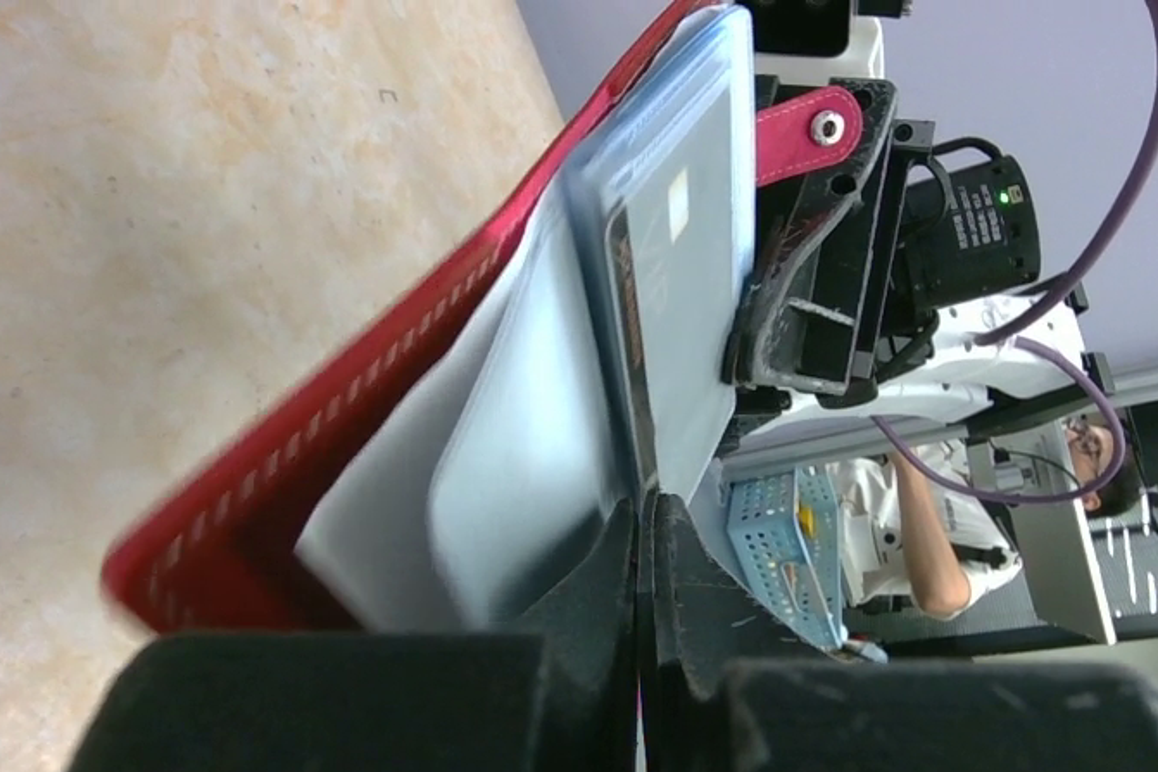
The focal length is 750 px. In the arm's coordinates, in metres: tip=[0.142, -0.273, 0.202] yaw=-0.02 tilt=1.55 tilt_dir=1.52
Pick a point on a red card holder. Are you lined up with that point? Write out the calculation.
Red card holder: at (201, 569)
Going straight down, the gripper lands at: (55, 653)
Gap right in the picture ~ -0.073 m (measured in the arm's xy plane; from this camera angle, the point appears right of the landing spot)
Gap up in the picture ~ -0.041 m (measured in the arm's xy plane; from this camera angle, the point appears above the landing spot)
Picture right, in the arm's axes = (cos(yaw), sin(yaw)) = (cos(-0.02), sin(-0.02)) = (1.000, -0.020)
Picture up, in the arm's axes = (-sin(yaw), cos(yaw)) = (0.020, 1.000)
Move = gap right * picture right + gap up * picture up = -0.073 * (1.000, -0.020) + (-0.041) * (0.020, 1.000) = (-0.074, -0.040) m
Target = tip + move = (0.142, -0.273) + (-0.074, -0.040) = (0.068, -0.313) m
Distance to move = sqrt((-0.074)**2 + (-0.040)**2) = 0.084 m
Lined up (within 0.02 m)? 0.084 >= 0.02, so no
